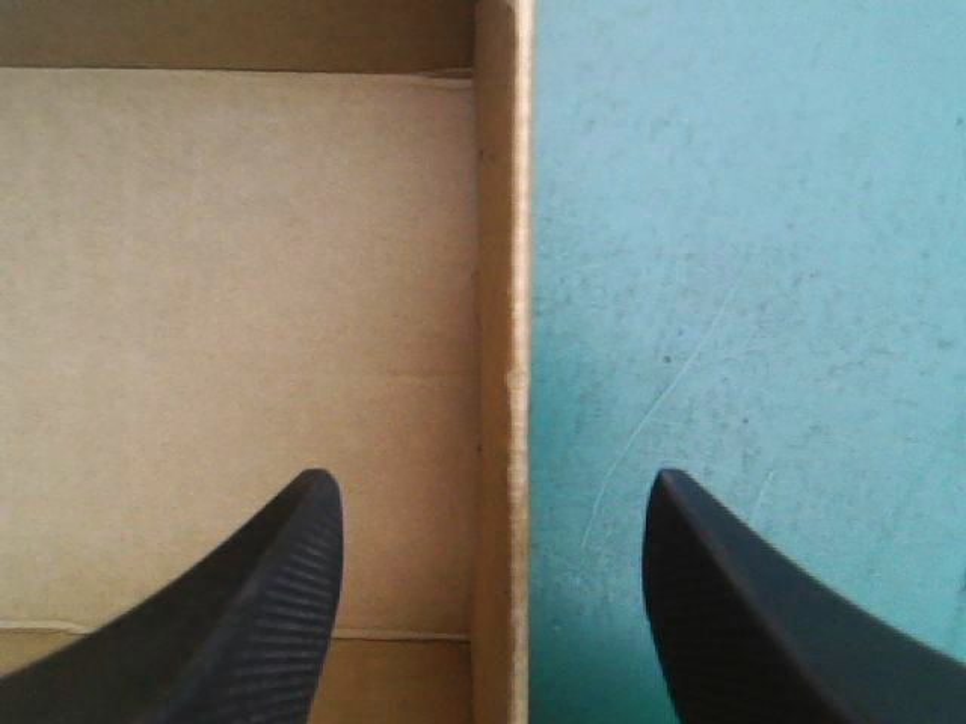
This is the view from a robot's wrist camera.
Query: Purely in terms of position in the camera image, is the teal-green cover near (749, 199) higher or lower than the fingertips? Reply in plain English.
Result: In the camera image, the teal-green cover near (749, 199) appears higher than the fingertips.
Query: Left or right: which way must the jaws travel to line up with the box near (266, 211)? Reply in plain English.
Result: Confirmed: left.
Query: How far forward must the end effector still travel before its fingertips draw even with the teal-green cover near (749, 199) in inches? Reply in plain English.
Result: Roughly 5.1 inches.
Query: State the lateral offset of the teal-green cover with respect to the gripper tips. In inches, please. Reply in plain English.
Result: It comes to 3.2 inches to the right.
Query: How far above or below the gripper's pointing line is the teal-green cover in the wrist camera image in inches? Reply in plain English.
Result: 1.1 inches up.
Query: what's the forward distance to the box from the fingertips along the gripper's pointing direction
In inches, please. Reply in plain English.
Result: 4.9 inches more.
